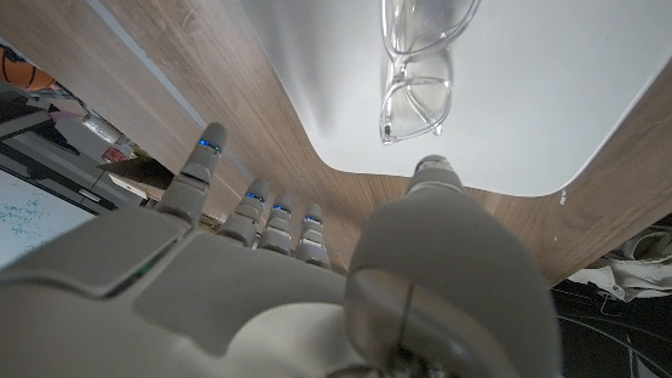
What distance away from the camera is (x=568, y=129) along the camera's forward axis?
0.17 m

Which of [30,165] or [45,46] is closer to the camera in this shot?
[45,46]

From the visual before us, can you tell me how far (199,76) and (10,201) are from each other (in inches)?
74.75

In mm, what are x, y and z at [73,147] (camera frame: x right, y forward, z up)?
(-1383, 1339, 203)

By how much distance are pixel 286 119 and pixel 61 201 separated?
2007 mm

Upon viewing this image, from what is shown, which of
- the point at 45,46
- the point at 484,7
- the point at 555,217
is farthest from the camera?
the point at 45,46

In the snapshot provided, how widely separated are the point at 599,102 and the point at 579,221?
0.16m

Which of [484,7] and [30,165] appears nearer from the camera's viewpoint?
[484,7]

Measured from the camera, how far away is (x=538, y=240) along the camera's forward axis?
1.026 feet

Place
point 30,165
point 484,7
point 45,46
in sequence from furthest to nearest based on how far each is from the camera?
1. point 30,165
2. point 45,46
3. point 484,7

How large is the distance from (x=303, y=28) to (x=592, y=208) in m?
0.27

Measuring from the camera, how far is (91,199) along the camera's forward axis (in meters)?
1.65

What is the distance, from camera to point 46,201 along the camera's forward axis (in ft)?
4.77

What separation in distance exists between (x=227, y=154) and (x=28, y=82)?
54.4 centimetres

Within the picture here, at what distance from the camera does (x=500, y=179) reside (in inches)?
8.58

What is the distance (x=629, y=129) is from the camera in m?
0.17

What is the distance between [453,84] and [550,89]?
49mm

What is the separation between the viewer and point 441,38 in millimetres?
153

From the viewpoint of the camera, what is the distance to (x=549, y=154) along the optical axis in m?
0.18

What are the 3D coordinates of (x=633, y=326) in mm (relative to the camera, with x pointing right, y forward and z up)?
(1203, 1155, -515)

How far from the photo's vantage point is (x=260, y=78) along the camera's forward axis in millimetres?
241

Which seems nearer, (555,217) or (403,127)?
(403,127)

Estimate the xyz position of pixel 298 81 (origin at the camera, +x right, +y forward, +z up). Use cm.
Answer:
(-2.9, 20.5, 7.6)
